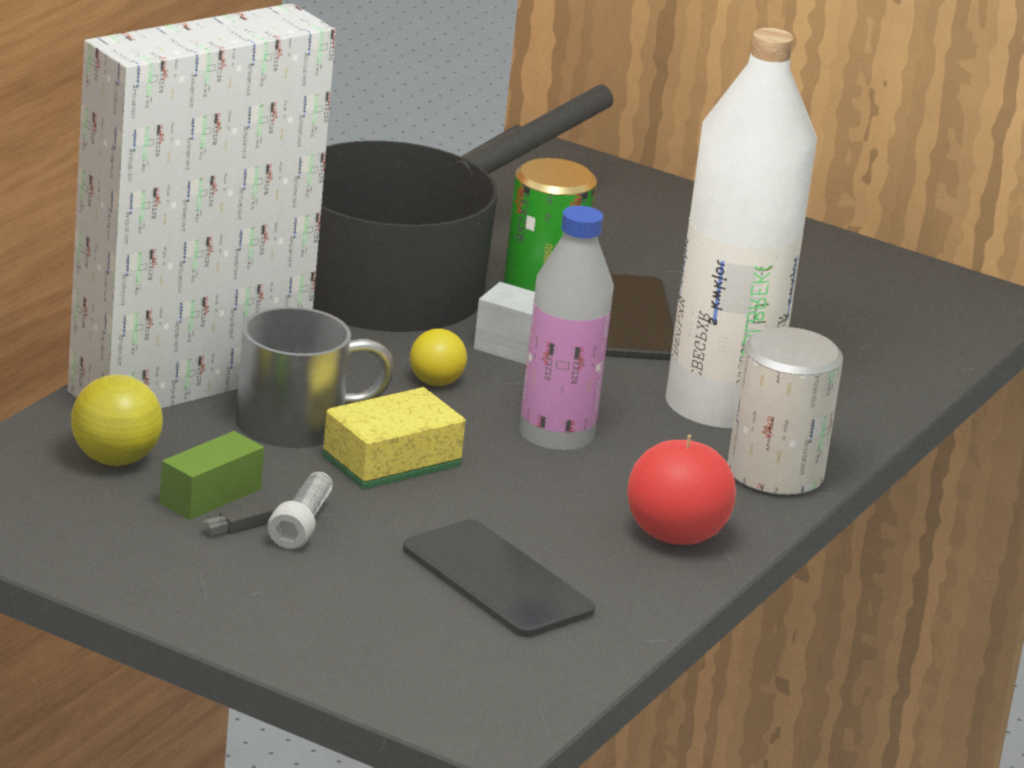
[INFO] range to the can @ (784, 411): 2.6m.
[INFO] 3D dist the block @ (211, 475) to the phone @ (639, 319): 0.5m.
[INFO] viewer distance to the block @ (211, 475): 2.5m.
